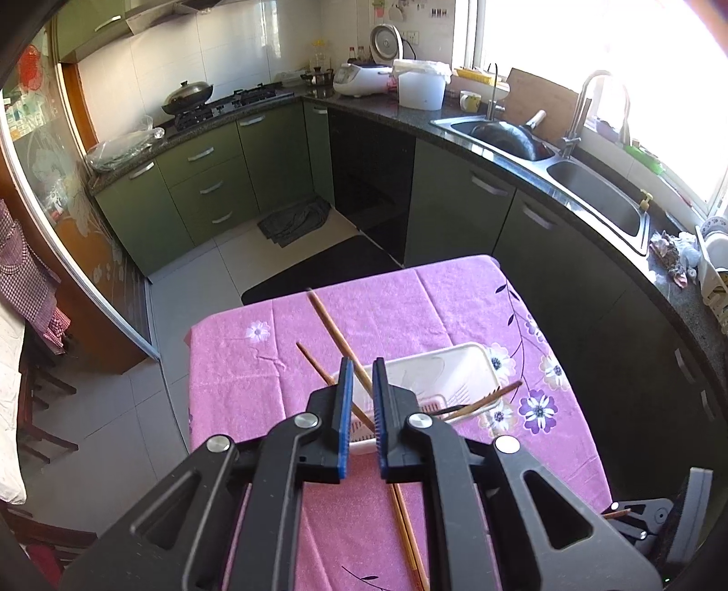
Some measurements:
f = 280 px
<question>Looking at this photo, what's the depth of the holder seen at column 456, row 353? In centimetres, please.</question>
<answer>About 23.8 cm.</answer>
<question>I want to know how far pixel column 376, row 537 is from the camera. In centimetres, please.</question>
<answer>Depth: 25.0 cm.</answer>
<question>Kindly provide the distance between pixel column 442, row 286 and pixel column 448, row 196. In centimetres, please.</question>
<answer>Somewhere around 53.3 cm.</answer>
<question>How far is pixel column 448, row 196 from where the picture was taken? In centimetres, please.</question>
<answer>It's about 87.5 cm away.</answer>
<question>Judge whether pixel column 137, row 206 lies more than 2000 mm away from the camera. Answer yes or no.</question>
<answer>No</answer>
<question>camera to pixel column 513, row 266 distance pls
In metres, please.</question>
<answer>That's 0.778 m.</answer>
